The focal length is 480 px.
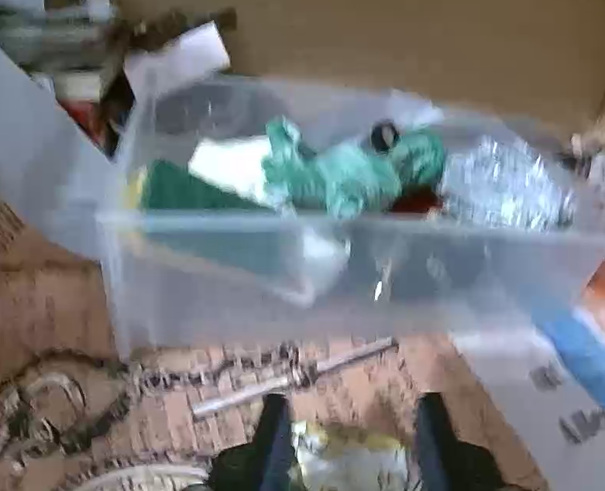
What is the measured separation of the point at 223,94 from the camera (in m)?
0.297

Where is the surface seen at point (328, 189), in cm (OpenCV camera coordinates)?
(1.0, -2.1, 17.5)

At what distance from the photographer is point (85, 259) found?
0.233m

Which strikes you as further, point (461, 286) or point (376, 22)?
point (376, 22)

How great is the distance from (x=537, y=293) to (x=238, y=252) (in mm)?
162

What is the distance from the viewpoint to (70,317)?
22.0 cm

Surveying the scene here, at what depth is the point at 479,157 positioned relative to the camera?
0.231 metres

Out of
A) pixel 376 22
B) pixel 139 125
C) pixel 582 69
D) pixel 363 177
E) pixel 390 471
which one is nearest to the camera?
pixel 390 471

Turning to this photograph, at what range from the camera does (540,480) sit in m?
0.169

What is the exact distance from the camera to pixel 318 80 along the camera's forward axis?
41.6 cm

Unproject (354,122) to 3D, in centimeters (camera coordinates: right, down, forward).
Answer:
(3.6, -8.9, 33.5)

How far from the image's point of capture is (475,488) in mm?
78

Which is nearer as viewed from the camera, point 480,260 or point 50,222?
point 480,260

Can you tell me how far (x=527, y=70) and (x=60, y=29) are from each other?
16.99 inches

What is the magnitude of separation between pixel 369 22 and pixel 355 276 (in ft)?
0.937

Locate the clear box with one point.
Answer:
(355, 244)

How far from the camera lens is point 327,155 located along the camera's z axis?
0.190 metres

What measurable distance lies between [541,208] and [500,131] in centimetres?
12.6
